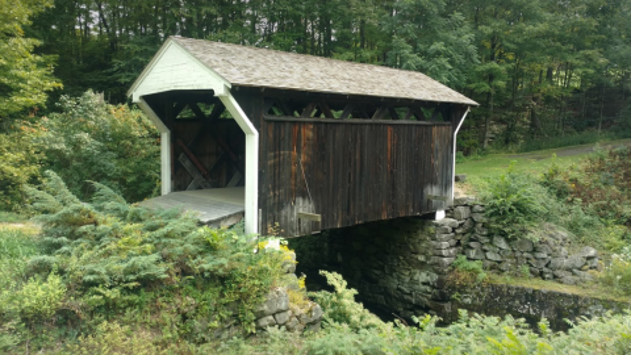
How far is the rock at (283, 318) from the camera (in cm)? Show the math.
Edge pixels: (274, 319), (292, 314)
Physical size: about 25.0 cm
Size in the image = sqrt((292 - 274)^2 + (319 - 314)^2) = 19 px
Focal length: about 440 px
Distance = focal length * physical size / size in the image = 440 * 25.0 / 19 = 578.9 cm
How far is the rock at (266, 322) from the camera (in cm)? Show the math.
Edge pixels: (256, 325), (275, 319)
Physical size: about 26.0 cm
Size in the image = sqrt((275 - 256)^2 + (325 - 319)^2) = 20 px
Distance = focal length * physical size / size in the image = 440 * 26.0 / 20 = 572.0 cm
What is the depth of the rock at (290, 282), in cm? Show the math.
Edge pixels: (281, 282), (297, 281)
Physical size: about 24.1 cm
Size in the image = sqrt((297 - 281)^2 + (282 - 281)^2) = 16 px
Distance = focal length * physical size / size in the image = 440 * 24.1 / 16 = 662.8 cm
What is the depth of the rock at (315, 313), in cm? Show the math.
Edge pixels: (314, 304), (314, 323)
Physical size: about 27.6 cm
Size in the image = 323 - 304 = 19 px
Distance = focal length * physical size / size in the image = 440 * 27.6 / 19 = 639.2 cm
